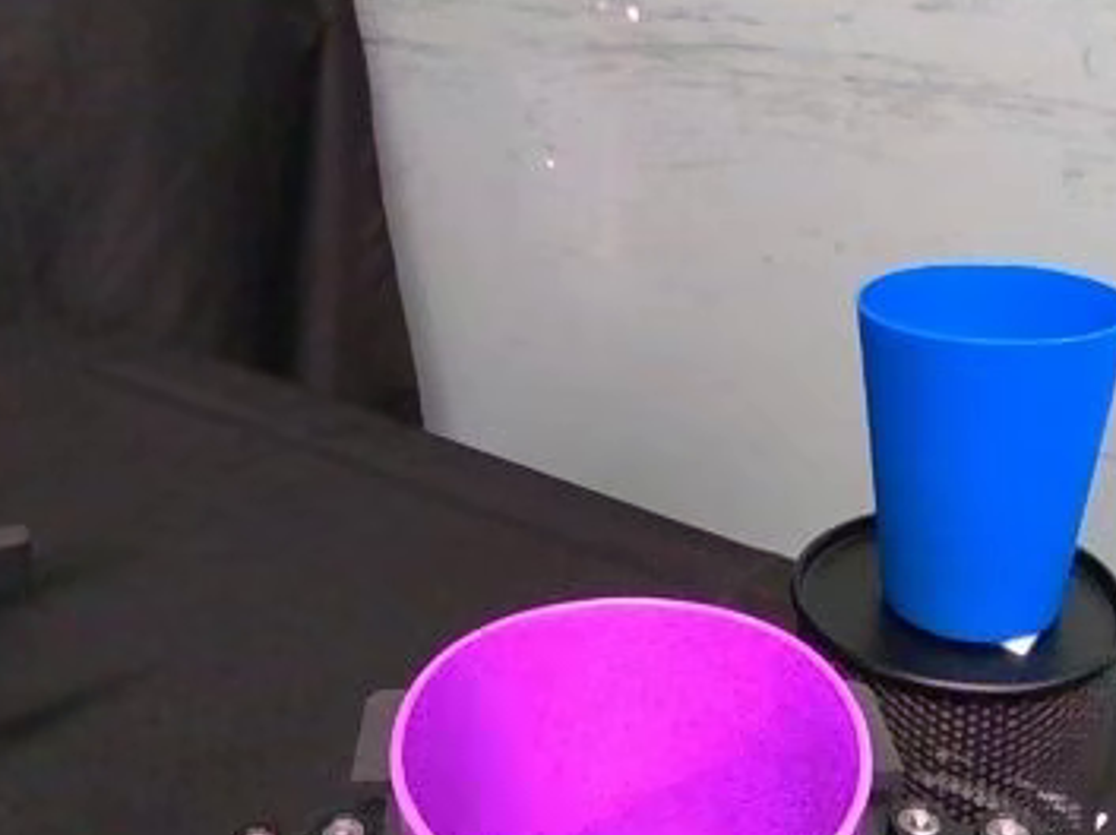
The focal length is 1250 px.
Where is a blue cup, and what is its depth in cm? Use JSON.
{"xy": [991, 358], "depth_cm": 27.2}
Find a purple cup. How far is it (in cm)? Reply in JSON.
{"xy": [627, 776], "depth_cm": 16.6}
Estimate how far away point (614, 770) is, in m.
0.166
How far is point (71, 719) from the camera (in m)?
0.450
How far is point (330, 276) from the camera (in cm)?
103.7
